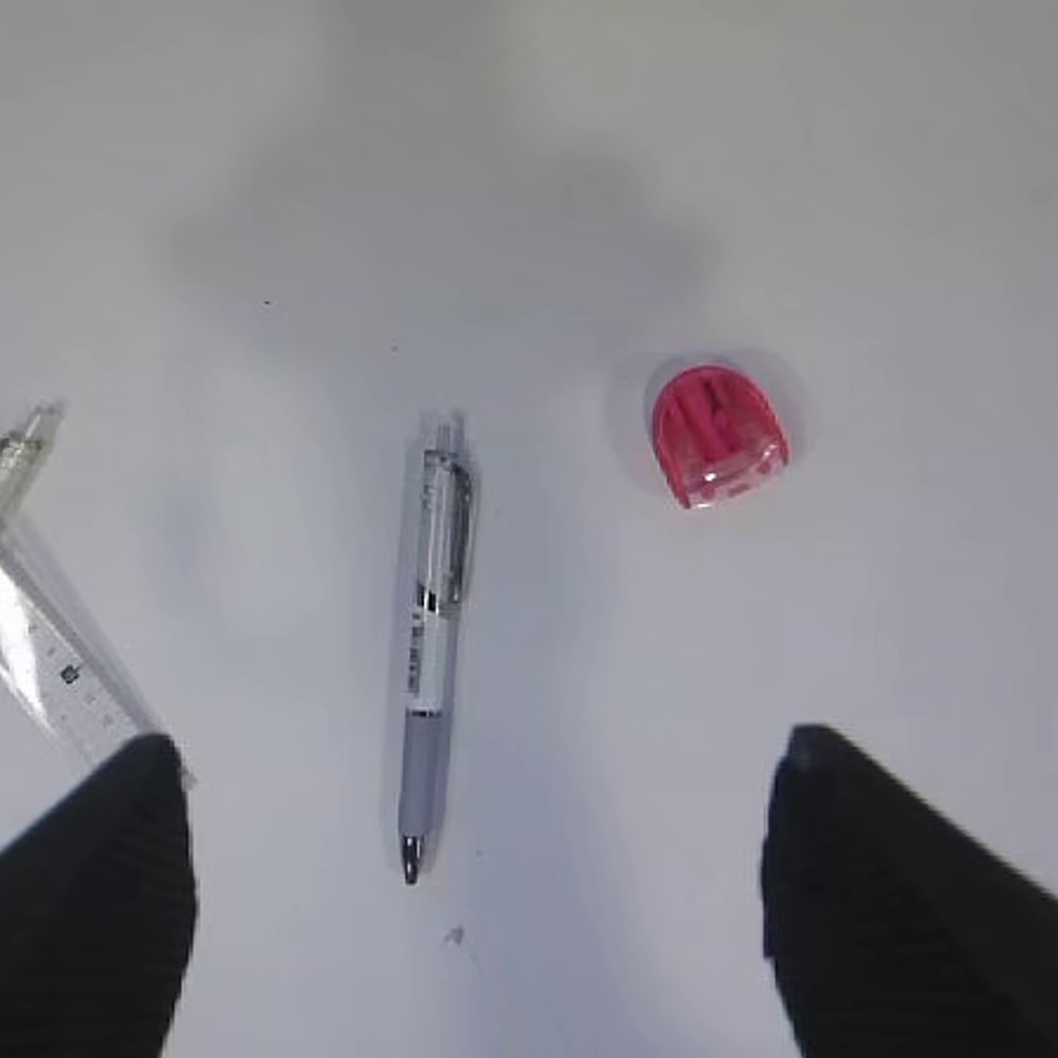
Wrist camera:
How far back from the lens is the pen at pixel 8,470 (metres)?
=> It's 0.395 metres away.
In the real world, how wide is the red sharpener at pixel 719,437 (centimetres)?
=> The red sharpener at pixel 719,437: about 3.6 centimetres.
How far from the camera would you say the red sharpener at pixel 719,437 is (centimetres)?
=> I'd estimate 35.2 centimetres.
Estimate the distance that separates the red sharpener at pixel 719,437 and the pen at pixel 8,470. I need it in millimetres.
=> Close to 238 millimetres.
